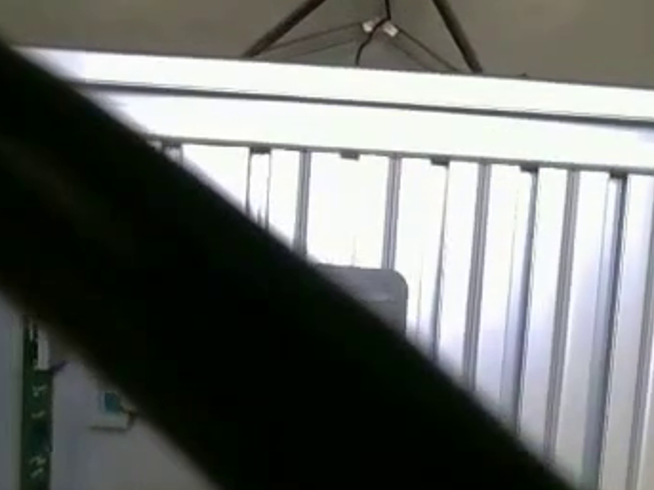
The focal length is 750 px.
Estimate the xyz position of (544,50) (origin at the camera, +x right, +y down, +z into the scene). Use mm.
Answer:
(336, -299, 1184)

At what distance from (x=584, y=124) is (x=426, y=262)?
0.094 m

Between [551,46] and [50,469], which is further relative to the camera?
[551,46]

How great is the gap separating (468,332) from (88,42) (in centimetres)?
100.1

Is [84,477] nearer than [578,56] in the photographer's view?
Yes

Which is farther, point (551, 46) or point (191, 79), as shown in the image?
point (551, 46)

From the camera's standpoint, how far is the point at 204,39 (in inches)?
46.28

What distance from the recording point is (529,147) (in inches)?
13.38

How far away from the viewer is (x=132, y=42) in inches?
46.23

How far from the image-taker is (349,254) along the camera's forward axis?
337mm

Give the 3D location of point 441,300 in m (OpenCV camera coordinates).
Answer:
(0.052, 0.025, 0.338)

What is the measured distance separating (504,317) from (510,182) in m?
0.061

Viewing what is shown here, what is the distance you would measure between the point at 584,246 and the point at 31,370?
0.248 metres

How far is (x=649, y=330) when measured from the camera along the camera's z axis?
1.116ft

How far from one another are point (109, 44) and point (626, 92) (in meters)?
0.985

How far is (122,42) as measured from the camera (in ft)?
3.852

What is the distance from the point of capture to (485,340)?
1.110 feet

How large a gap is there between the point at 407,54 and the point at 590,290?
0.786 m

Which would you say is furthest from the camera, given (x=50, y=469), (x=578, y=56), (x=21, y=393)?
(x=578, y=56)

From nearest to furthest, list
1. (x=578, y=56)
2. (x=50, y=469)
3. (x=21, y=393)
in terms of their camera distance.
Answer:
(x=21, y=393) → (x=50, y=469) → (x=578, y=56)

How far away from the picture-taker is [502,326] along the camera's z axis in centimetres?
33.8

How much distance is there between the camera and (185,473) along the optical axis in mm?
327

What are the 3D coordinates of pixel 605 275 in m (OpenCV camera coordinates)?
(0.127, 0.014, 0.340)
